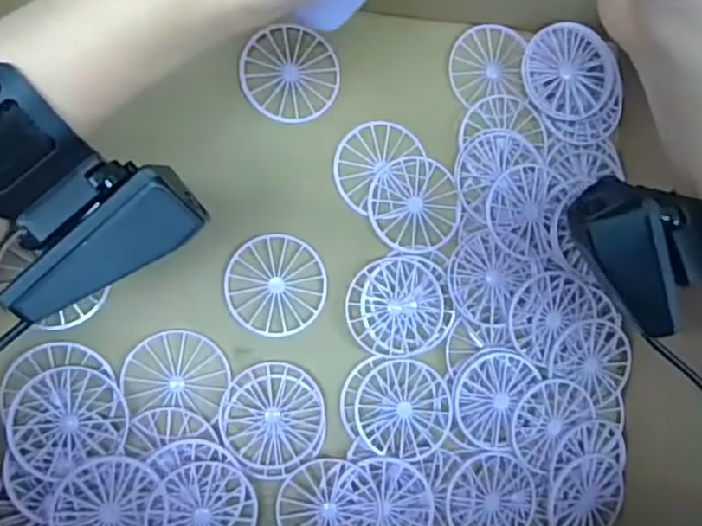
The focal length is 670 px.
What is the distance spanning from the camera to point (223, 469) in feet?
1.052

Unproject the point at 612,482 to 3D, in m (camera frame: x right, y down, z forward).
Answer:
(0.143, 0.120, 0.367)

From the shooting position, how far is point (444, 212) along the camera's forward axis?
0.358 meters

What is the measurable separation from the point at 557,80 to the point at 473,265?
0.110 metres

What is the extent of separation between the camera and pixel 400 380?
347 mm

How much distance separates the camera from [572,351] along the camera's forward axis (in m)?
0.361

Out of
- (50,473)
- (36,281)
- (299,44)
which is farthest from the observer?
(299,44)

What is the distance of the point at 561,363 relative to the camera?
0.360 m

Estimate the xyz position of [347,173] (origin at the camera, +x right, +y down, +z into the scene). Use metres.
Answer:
(-0.002, -0.046, 0.349)

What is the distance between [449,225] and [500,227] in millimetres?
27

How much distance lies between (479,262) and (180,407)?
6.64 inches

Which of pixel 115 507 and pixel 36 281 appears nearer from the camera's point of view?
pixel 36 281

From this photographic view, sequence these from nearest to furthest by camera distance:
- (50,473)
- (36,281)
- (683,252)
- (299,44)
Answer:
(36,281), (683,252), (50,473), (299,44)

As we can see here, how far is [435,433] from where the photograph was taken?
348 mm

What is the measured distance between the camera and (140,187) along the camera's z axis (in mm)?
223

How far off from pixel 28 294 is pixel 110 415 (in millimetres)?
104

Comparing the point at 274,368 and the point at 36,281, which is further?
the point at 274,368

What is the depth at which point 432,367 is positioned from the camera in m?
0.350

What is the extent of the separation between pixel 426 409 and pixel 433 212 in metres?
0.103

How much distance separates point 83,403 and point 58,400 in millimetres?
11

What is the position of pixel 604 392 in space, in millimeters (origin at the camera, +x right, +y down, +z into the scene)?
(140, 71, 371)

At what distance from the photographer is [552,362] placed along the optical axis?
35.9 cm
